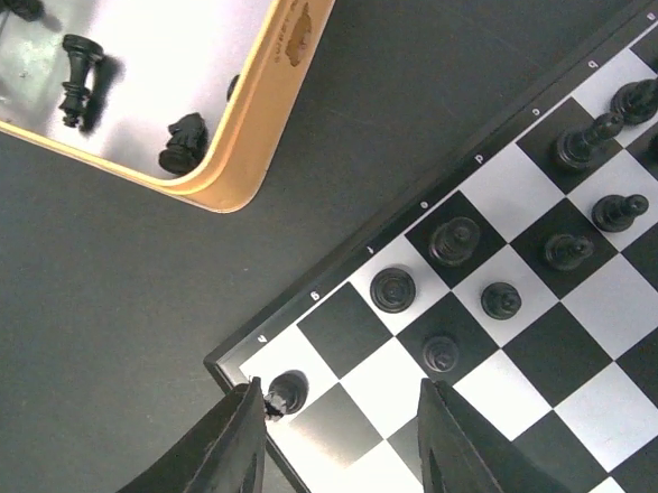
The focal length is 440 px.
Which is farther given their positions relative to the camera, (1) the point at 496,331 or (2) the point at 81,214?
(2) the point at 81,214

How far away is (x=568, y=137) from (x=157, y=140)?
19.8cm

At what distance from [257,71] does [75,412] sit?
0.20m

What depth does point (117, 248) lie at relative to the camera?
232mm

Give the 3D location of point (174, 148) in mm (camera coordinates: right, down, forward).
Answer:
(-76, -48, 215)

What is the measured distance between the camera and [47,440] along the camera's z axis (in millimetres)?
226

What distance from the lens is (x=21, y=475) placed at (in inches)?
8.90

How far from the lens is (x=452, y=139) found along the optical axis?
21.2cm

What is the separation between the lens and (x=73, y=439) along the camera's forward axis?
0.22 meters

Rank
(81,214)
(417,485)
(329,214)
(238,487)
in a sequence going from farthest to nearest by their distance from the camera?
1. (81,214)
2. (329,214)
3. (417,485)
4. (238,487)

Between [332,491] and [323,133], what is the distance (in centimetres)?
16.6

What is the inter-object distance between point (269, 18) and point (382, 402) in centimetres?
16.4

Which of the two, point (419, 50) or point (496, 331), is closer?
point (496, 331)

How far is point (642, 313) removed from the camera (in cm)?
17.6

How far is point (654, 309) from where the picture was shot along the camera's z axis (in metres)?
0.18

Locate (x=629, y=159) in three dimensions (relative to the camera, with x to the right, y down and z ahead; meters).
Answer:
(0.127, -0.037, 0.183)

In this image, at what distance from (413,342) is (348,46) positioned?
0.494ft

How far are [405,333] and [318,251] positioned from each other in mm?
58

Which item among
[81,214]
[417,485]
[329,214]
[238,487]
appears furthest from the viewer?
[81,214]

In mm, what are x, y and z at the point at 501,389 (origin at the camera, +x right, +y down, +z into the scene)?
(72, 60, 181)

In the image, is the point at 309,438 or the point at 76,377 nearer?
the point at 309,438

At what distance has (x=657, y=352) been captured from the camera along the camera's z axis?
174mm

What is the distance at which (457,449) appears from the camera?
0.220 ft
